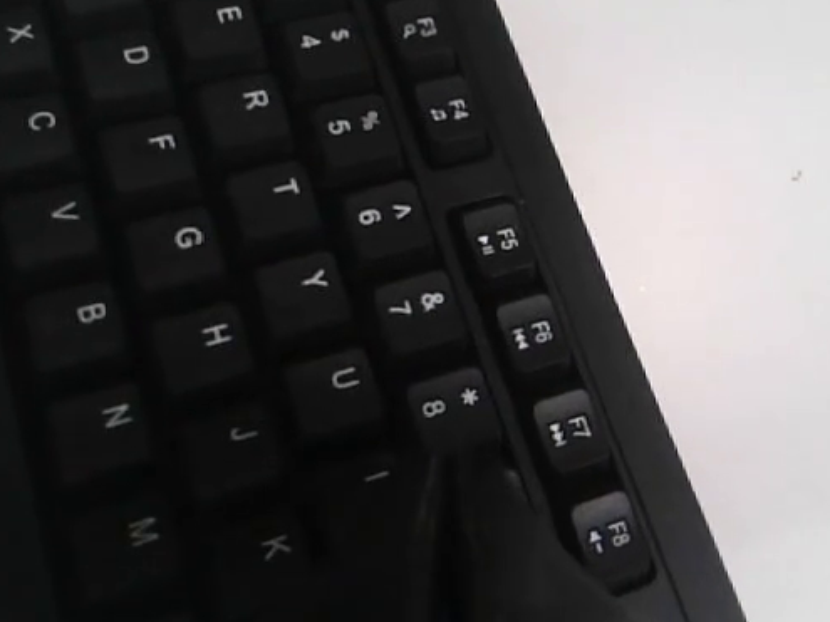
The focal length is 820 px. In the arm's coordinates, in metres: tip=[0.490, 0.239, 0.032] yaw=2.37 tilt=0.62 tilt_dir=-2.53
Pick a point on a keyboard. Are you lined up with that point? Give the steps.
Keyboard: at (245, 243)
Where the gripper would land if lowered straight down: (428, 553)
Offset right in the image ≈ -0.034 m
Offset up in the image ≈ 0.052 m
Image right, in the arm's axes = (cos(yaw), sin(yaw)) = (cos(2.37), sin(2.37)) = (-0.717, 0.697)
Image up, in the arm's axes = (-sin(yaw), cos(yaw)) = (-0.697, -0.717)
Move = offset right * image right + offset up * image up = -0.034 * (-0.717, 0.697) + 0.052 * (-0.697, -0.717) = (-0.012, -0.061) m
New position = tip + move = (0.490, 0.239) + (-0.012, -0.061) = (0.478, 0.178) m
Length of the move = sqrt((-0.012)^2 + (-0.061)^2) = 0.062 m
Lined up (within 0.02 m)? 0.062 >= 0.02, so no
